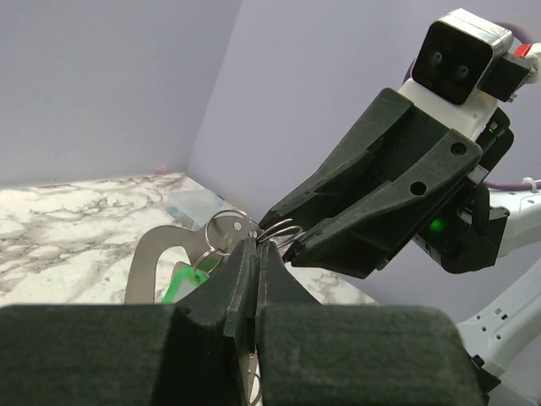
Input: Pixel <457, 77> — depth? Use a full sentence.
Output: The estimated depth of pixel <457, 77> from the camera is 19.7cm.
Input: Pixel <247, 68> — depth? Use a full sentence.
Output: The estimated depth of pixel <247, 68> from the camera is 87.8cm.
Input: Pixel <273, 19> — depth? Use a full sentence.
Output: The estimated depth of pixel <273, 19> from the camera is 82.1cm.
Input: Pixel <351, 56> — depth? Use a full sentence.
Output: The estimated depth of pixel <351, 56> from the camera is 75.5cm.
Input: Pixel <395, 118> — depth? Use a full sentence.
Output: The estimated depth of pixel <395, 118> from the camera is 19.7cm.
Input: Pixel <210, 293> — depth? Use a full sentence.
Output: The estimated depth of pixel <210, 293> from the camera is 8.7cm.
